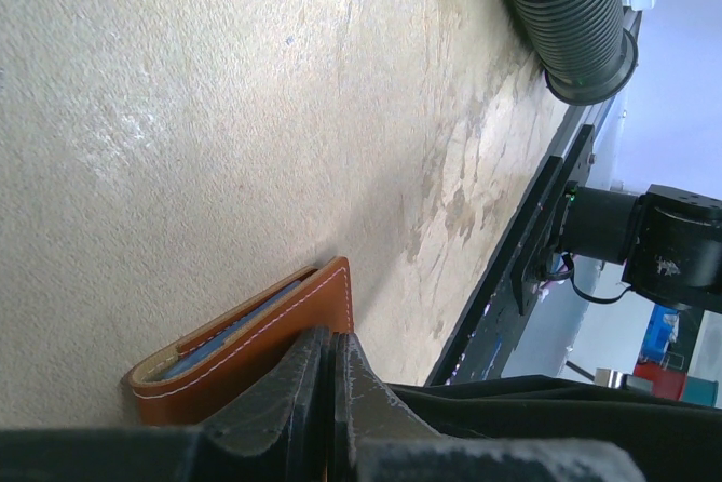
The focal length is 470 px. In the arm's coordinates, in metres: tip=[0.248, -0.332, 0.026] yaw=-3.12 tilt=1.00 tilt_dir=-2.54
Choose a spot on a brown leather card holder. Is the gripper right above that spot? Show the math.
Brown leather card holder: at (181, 399)
Going straight down, the gripper lands at: (330, 339)
Error right in the picture ≈ -0.050 m
Error up in the picture ≈ 0.003 m
Picture right, in the arm's axes = (cos(yaw), sin(yaw)) = (cos(-3.12), sin(-3.12)) = (-1.000, -0.022)
Picture up, in the arm's axes = (-sin(yaw), cos(yaw)) = (0.022, -1.000)
Move = error right × picture right + error up × picture up = -0.050 × (-1.000, -0.022) + 0.003 × (0.022, -1.000) = (0.050, -0.002) m
Goal = tip + move = (0.248, -0.332) + (0.050, -0.002) = (0.298, -0.334) m
Distance to move = √(0.050² + (-0.002)²) = 0.050 m
Lined up (within 0.02 m)? 0.050 ≥ 0.02, so no
